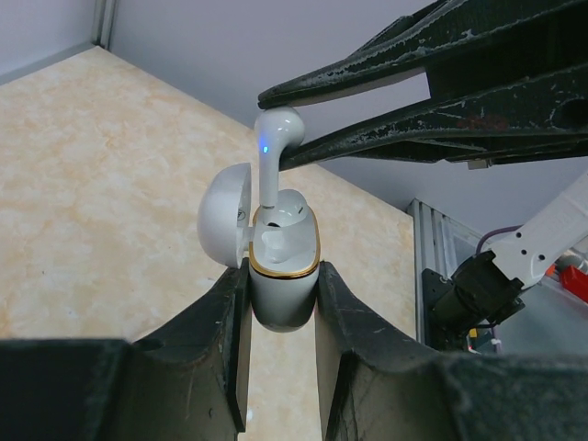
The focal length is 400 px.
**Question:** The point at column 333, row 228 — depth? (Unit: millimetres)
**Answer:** 675

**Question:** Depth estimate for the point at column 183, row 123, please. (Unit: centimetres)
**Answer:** 69.1

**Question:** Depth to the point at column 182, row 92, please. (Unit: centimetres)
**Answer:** 76.2

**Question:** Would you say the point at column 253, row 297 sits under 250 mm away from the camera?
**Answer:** yes

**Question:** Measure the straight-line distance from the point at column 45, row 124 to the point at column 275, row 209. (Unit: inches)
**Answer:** 21.9

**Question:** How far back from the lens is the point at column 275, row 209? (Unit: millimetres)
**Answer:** 129

